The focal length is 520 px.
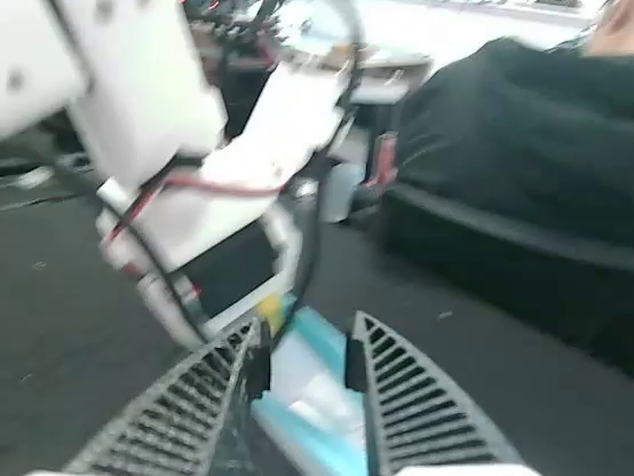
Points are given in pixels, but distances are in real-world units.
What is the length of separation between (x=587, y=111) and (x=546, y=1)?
232.0 centimetres

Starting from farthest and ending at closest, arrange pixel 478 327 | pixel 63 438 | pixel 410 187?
pixel 410 187 > pixel 478 327 > pixel 63 438

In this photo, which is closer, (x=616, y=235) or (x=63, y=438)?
(x=63, y=438)

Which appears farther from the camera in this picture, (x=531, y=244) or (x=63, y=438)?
(x=531, y=244)

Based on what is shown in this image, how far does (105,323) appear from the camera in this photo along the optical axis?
17.58 inches

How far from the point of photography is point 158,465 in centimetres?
8.2

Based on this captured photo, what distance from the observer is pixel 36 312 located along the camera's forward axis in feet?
1.477

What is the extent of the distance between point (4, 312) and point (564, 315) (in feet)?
1.839

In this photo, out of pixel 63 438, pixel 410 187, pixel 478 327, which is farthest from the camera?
pixel 410 187

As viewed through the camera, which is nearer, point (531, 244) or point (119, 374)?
point (119, 374)

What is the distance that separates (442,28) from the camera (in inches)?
106.89

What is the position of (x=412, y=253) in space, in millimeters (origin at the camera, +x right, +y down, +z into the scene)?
(112, 18, 610)

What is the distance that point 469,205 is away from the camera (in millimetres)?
601

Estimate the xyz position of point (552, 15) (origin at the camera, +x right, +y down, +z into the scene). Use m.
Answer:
(1.107, -1.049, 2.461)

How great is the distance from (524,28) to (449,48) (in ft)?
1.233

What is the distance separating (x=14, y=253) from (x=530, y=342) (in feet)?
1.679

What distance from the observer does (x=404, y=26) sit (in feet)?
9.261

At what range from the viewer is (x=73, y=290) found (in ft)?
1.583

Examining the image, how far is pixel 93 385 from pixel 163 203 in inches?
8.65

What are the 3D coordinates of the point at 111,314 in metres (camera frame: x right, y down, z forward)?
(-0.181, 0.067, 0.458)

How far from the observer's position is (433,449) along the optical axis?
85 mm

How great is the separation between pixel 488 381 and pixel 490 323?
83 mm

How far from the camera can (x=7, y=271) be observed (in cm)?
49.8
